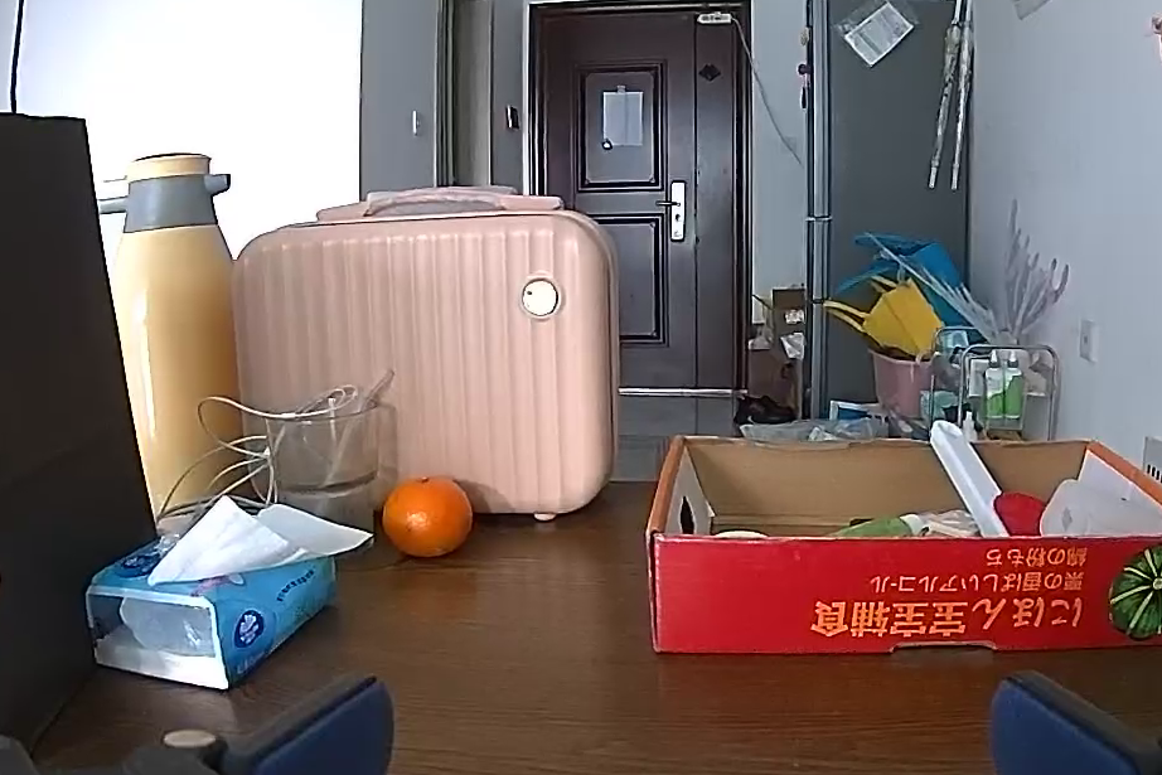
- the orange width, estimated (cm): 6.4
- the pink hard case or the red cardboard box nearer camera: red cardboard box
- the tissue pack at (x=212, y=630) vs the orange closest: tissue pack
